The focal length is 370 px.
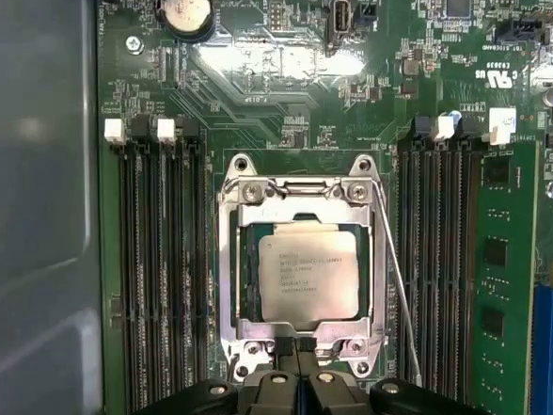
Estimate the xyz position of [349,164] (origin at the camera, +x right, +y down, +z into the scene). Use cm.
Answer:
(3.3, -2.0, 17.0)

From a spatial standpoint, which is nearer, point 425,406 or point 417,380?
point 425,406

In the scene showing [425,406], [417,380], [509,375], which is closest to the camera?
[425,406]

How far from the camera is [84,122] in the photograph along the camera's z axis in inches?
6.12

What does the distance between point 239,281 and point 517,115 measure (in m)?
0.15

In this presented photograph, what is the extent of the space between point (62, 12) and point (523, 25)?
19.2 cm

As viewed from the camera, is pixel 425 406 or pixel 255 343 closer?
pixel 425 406

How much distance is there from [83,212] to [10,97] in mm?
57

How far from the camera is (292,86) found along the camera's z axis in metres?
0.17

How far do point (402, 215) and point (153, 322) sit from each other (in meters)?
0.12

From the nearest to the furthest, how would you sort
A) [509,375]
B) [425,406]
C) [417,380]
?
[425,406] < [509,375] < [417,380]

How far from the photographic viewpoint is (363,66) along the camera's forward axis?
0.555 ft

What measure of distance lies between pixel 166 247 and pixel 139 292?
0.02m

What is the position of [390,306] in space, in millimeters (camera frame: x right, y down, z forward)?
(53, 45, 171)

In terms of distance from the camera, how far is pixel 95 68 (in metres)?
0.16

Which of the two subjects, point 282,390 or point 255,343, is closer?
point 282,390

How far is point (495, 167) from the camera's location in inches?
6.14

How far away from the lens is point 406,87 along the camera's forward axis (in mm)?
170

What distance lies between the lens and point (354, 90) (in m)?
0.17

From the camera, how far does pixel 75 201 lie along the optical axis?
148 millimetres

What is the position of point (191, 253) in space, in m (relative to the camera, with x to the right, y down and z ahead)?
(-0.038, 0.020, 0.165)

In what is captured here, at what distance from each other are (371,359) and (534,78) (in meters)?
0.15

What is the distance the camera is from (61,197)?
0.14 m
